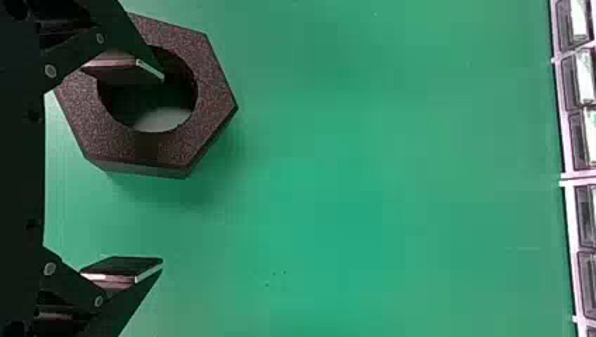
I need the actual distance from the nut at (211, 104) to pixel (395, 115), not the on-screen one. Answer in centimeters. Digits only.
18.6
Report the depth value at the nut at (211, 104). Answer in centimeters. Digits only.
18.6
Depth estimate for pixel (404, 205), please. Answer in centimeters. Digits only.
28.6
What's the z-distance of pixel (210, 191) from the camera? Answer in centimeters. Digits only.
22.4
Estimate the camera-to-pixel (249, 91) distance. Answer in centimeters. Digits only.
24.7
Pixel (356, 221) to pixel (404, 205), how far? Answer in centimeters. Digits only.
5.5
